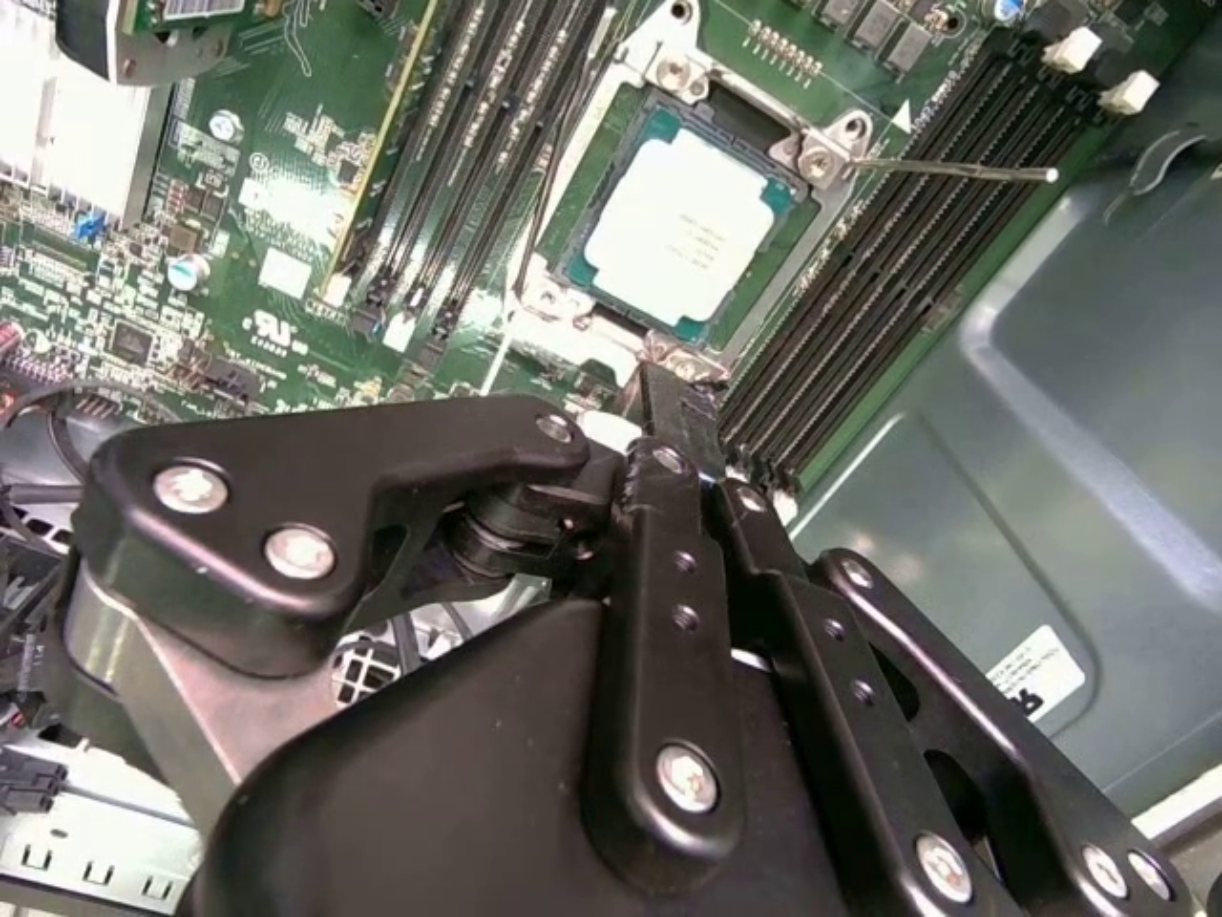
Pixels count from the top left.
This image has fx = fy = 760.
To pick up the cpu, how wide is it across? Use m.
=> Approx. 0.043 metres
Now find how far the cpu seen at (688, 216) is from the thin locking lever seen at (955, 170). Use m.
=> Approx. 0.070 metres
Do you think the cpu or the thin locking lever is closer to the camera?
=> The thin locking lever
